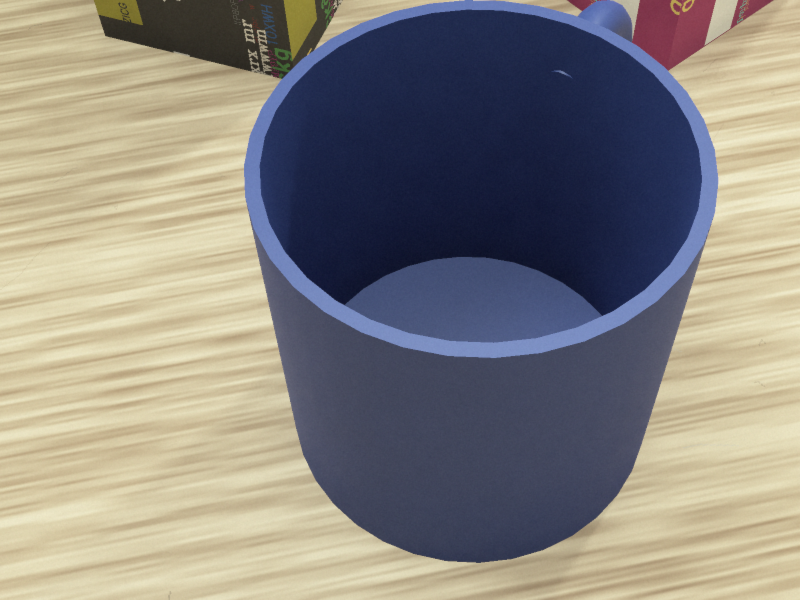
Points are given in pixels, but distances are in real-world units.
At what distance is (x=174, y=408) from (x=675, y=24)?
184 mm

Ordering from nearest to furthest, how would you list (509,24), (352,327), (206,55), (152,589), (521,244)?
(352,327) → (509,24) → (152,589) → (521,244) → (206,55)

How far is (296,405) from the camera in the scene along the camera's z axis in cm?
25.1

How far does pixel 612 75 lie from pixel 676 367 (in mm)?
89

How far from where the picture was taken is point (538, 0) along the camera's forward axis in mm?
372

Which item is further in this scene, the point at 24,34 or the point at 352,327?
the point at 24,34

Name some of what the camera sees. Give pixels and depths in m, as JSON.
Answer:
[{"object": "mug", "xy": [477, 238], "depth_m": 0.301}]

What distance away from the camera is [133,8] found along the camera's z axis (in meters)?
0.352

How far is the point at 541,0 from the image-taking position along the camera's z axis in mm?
372

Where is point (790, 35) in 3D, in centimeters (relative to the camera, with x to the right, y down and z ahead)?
(12.5, -8.5, 35.9)

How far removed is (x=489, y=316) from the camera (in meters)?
0.296

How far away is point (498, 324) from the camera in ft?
0.967

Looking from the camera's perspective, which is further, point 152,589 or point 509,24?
point 152,589

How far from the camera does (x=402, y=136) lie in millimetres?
264

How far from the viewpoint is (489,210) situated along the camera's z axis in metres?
0.291

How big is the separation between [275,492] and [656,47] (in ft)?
0.597

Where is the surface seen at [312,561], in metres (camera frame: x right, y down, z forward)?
(-0.021, 0.061, 0.263)

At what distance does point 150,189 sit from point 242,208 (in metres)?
0.029
